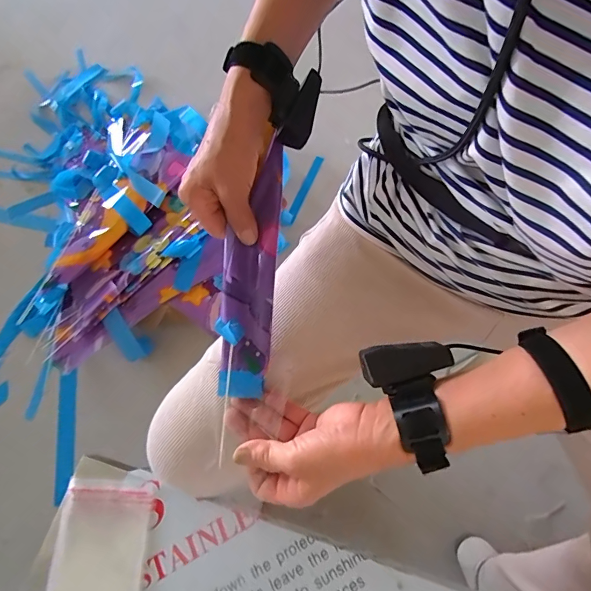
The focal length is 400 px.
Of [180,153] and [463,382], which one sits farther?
[180,153]

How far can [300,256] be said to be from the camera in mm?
445

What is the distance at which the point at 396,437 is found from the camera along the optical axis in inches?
12.00

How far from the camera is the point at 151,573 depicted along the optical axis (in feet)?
1.346

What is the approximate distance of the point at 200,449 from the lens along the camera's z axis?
379 mm

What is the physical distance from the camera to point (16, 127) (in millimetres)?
1292

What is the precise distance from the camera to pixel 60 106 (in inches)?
44.20

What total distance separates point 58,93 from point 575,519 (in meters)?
1.609

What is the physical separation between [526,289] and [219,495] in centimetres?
36.4

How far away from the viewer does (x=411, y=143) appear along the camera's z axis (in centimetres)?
33.1

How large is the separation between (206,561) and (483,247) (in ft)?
1.320

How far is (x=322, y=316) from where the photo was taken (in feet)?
1.365

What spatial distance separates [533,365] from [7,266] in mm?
1191

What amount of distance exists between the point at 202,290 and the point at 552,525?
0.839 m

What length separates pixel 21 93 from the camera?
1.273 meters

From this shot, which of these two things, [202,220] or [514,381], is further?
[202,220]

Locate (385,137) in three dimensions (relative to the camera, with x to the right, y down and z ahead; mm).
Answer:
(88, -154, 392)

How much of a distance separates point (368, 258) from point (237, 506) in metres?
0.297

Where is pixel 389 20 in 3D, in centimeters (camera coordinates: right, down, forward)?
(5.6, -16.4, 24.0)

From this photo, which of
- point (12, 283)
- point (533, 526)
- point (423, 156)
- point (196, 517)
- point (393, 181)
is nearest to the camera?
point (423, 156)

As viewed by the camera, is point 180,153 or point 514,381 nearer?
point 514,381

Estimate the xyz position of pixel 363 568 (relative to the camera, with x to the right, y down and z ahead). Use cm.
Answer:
(6.8, 27.3, 40.3)

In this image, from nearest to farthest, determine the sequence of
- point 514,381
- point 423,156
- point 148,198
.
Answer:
point 514,381 < point 423,156 < point 148,198
